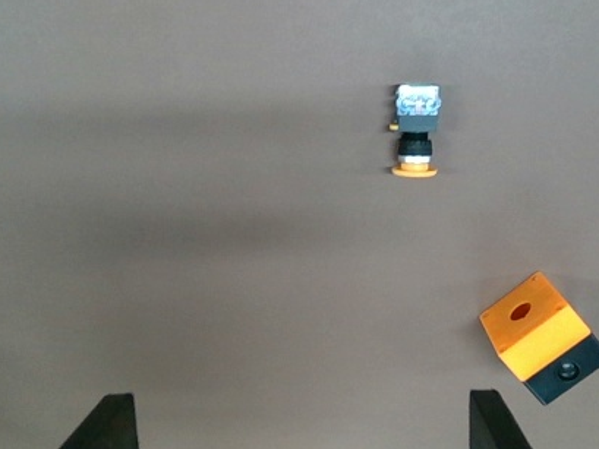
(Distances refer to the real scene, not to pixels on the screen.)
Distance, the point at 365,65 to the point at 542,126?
About 6.4 inches
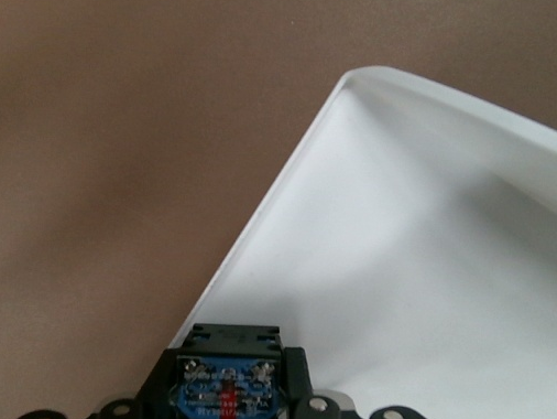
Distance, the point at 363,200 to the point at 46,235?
About 9.9 inches
